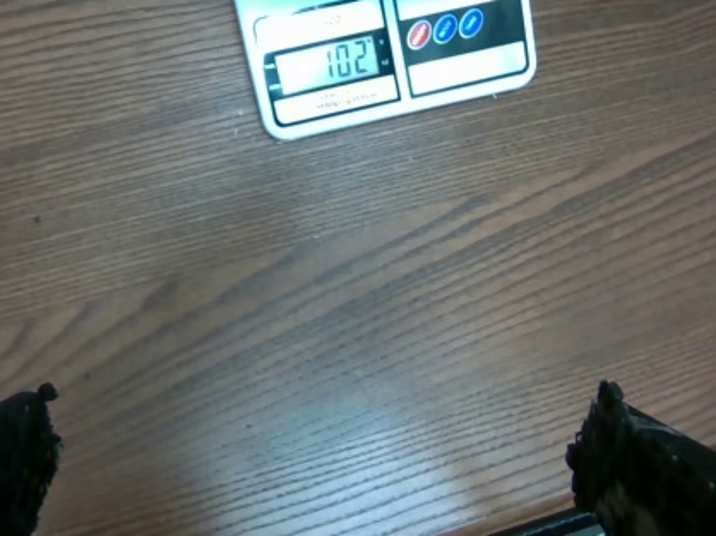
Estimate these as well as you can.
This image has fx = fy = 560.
The scale display at 343,62 is approximately 2.1 centimeters in width.
The span of the scale display at 343,62 along its longest direction is 5.1 centimeters.
Looking through the camera, the scale display at 343,62 is about 29.2 centimeters away.
